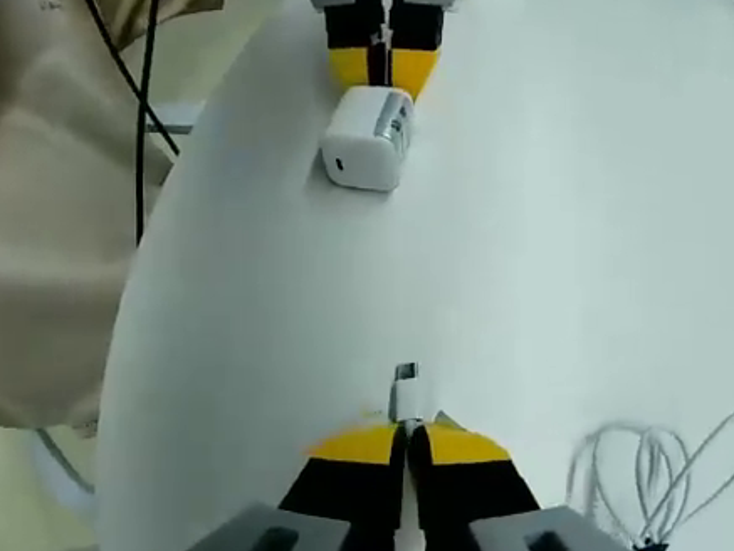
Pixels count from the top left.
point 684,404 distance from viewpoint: 4.5 inches.
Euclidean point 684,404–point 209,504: 9.0 inches.
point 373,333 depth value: 5.7 inches.
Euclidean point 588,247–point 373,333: 4.4 inches.
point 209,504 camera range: 4.8 inches.
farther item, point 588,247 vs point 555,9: Point 555,9.
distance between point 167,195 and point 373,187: 4.9 inches.
